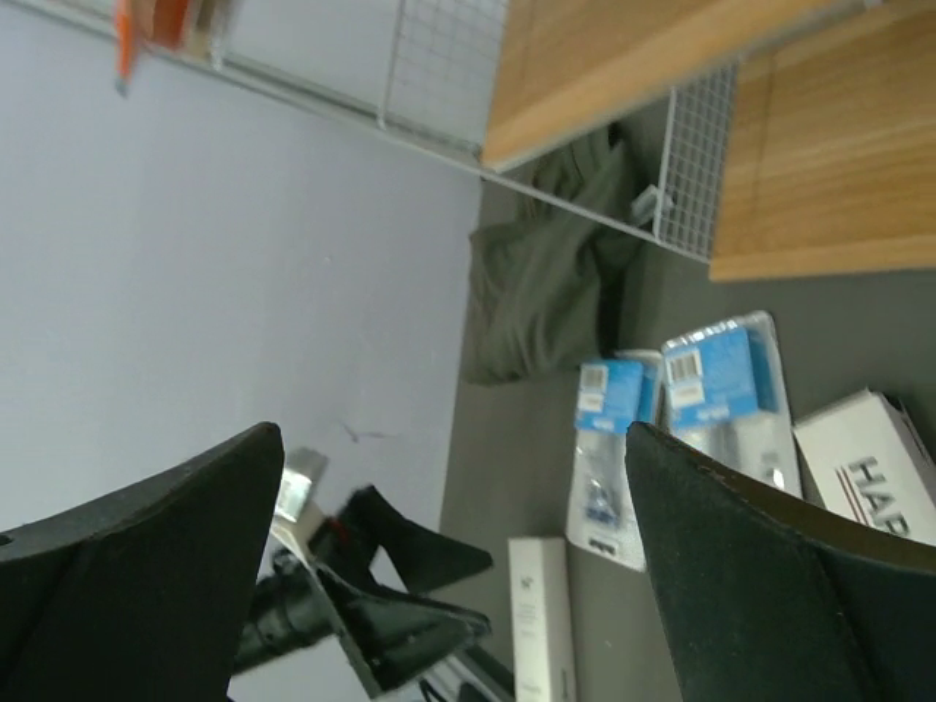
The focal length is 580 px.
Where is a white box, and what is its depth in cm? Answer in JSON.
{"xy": [544, 661], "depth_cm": 55.2}
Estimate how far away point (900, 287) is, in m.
0.367
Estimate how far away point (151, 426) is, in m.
0.725
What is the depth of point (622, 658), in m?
0.515
